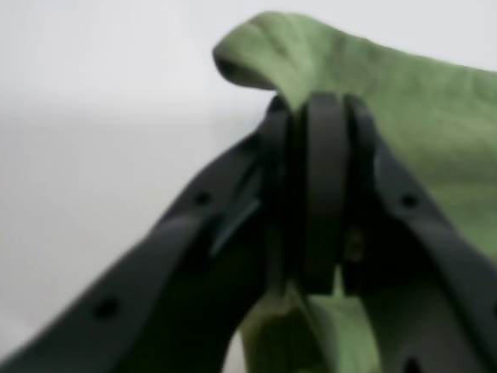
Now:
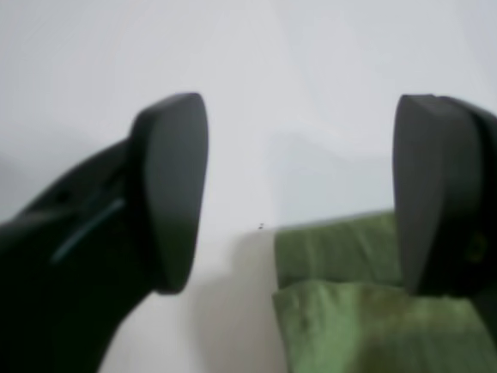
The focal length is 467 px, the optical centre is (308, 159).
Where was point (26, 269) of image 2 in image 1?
on the gripper
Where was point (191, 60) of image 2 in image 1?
[97, 222]
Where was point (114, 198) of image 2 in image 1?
on the gripper
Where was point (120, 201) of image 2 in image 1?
on the gripper
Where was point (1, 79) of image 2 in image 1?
out of view
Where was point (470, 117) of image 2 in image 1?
on the gripper
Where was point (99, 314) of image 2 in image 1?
on the gripper
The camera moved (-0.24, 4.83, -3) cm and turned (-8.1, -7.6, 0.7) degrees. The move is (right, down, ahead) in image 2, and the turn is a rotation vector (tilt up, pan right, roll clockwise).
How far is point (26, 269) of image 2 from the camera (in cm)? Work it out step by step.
In image 1: it moves with the camera, so can't triangulate
Estimated depth ≈ 6.5 cm
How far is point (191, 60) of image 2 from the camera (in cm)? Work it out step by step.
In image 1: (97, 222)
Lens distortion: small
Corrected for the turn = (97, 222) rotated by (8.1, 7.6, -0.7) degrees = (170, 156)
Disparity in y = 156 - 60 = 96 px
Pixels from centre = 156 - 159 = -3 px
Depth = (focal length * move down - pixels from centre * move ahead) / disparity = (467 * 4.83 - (-3) * (-3)) / 96 = (2255.61 - 9) / 96 = 2246.61 / 96 = 23.4 cm
